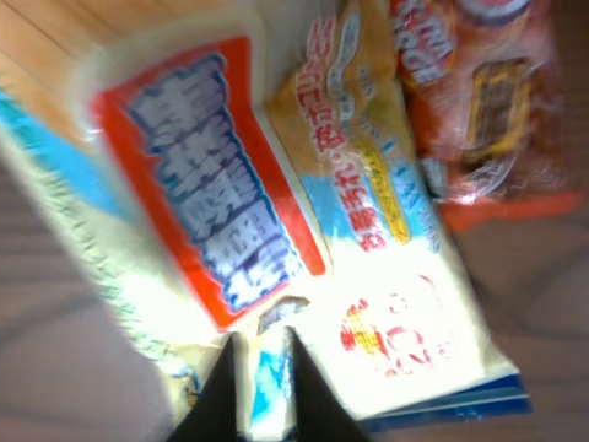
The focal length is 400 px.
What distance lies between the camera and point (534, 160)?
0.538 ft

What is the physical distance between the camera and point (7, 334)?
0.153 metres

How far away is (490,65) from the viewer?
0.141 meters

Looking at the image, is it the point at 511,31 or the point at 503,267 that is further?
the point at 503,267

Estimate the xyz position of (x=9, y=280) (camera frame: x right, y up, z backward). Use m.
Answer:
(-0.113, -0.024, -0.146)

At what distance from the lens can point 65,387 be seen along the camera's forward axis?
6.49 inches

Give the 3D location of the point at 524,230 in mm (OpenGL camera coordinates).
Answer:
(94, -4, -174)

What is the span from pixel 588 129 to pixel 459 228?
60 mm

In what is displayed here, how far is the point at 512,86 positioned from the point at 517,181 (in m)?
0.039

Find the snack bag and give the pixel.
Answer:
(232,233)

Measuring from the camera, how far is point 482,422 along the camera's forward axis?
0.668 feet

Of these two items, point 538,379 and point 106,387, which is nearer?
point 106,387

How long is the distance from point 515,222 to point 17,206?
19.6cm

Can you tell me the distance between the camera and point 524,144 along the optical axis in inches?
6.29

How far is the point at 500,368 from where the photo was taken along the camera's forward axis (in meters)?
0.194

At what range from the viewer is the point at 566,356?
0.199m

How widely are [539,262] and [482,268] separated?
0.025m

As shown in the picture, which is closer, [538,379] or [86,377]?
[86,377]

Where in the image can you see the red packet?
(490,111)
